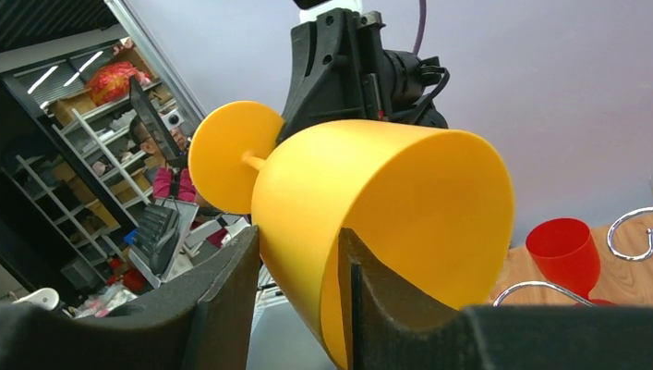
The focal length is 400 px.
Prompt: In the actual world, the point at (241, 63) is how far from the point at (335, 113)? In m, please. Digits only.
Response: 0.614

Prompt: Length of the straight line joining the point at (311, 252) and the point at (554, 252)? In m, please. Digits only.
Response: 0.581

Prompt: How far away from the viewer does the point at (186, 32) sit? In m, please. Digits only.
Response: 0.838

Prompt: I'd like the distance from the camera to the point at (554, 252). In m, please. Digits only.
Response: 0.595

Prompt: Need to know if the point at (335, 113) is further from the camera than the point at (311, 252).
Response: Yep.

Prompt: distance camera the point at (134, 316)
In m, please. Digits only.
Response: 0.066

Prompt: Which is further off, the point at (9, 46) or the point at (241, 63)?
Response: point at (9, 46)

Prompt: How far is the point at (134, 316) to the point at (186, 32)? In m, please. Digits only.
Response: 0.889

